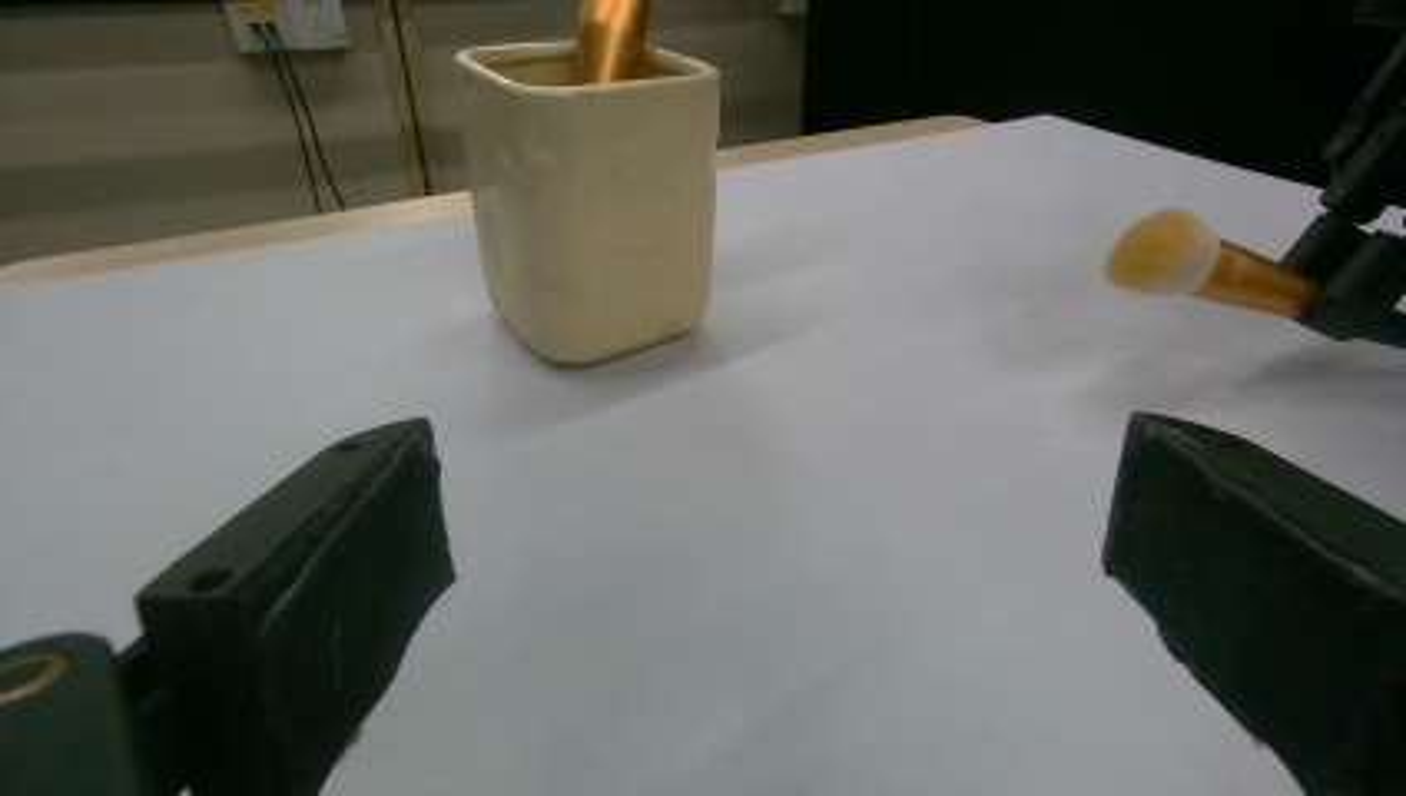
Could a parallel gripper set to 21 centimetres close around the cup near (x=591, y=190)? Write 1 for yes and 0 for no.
1
